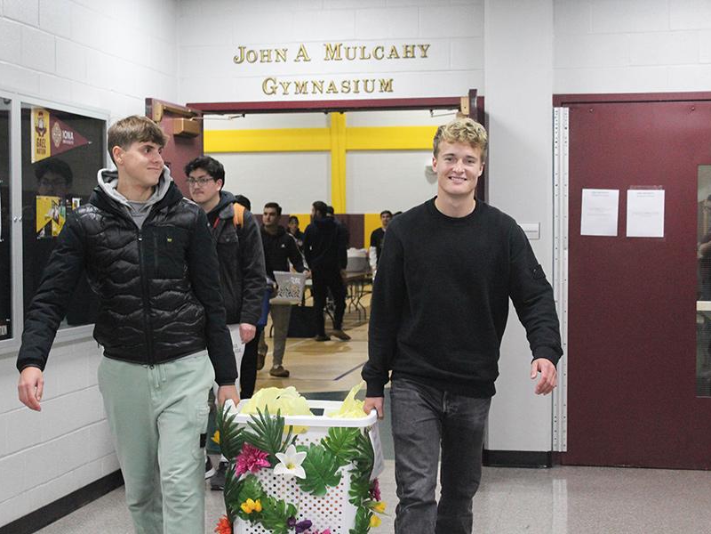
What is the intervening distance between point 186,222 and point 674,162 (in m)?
3.42

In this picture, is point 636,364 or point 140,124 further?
point 636,364

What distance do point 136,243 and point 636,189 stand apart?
3464mm

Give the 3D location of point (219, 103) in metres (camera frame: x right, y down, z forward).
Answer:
(-0.82, -0.98, 6.00)

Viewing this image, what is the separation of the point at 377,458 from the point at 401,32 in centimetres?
345

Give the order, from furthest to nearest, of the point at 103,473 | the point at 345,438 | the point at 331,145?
the point at 331,145, the point at 103,473, the point at 345,438

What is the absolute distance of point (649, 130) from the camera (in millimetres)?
5667

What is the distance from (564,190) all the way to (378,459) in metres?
3.13

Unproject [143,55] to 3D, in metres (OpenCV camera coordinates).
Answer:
(-1.18, -1.17, 5.52)

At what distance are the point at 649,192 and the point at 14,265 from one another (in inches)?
136

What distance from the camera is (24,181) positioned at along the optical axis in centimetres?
430

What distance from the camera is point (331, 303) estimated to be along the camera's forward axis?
533 inches

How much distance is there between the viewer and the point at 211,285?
3.25 m

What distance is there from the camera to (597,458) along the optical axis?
18.9ft

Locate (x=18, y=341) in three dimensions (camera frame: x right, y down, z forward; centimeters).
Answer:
(-142, 31, 418)

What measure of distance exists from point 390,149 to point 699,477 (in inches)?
501

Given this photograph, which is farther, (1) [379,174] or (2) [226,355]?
(1) [379,174]

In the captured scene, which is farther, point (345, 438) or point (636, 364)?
point (636, 364)

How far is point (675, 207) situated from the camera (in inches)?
223

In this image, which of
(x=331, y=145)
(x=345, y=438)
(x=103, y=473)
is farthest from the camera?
(x=331, y=145)

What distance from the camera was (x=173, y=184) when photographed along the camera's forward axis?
324 centimetres

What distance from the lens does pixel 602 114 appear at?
5.69 m

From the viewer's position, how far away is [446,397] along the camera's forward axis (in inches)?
125
